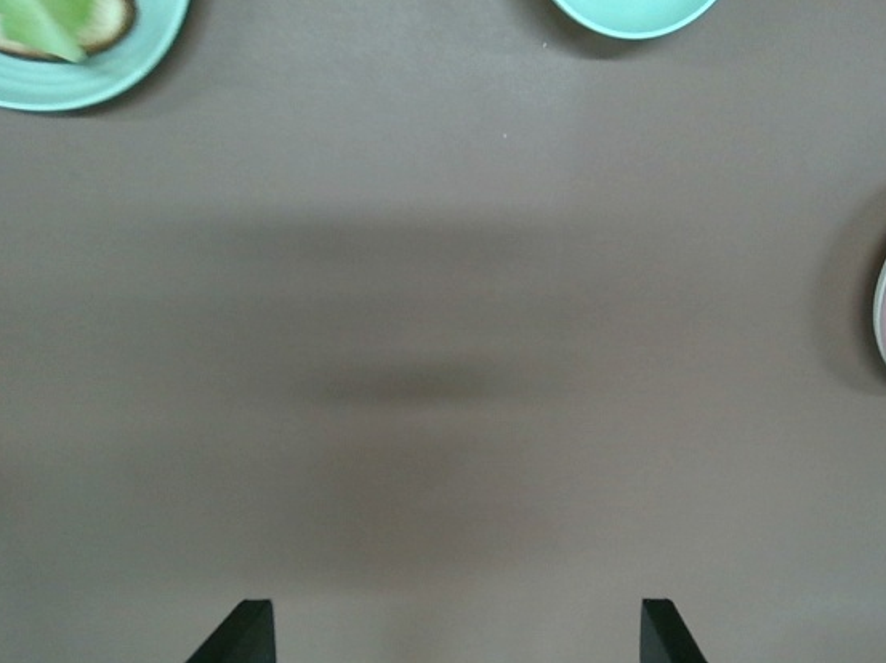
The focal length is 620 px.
Query: Measure the sideways offset of the light blue plate at [21, 84] from the jaws.
Result: left by 271 mm
Query: gripper pushed 160 mm where it points... still short of the light blue plate at [21, 84]?
Result: yes
Query: Up-down offset from the TCP line to the light blue plate at [21, 84], per the wrist camera?
Result: up by 217 mm
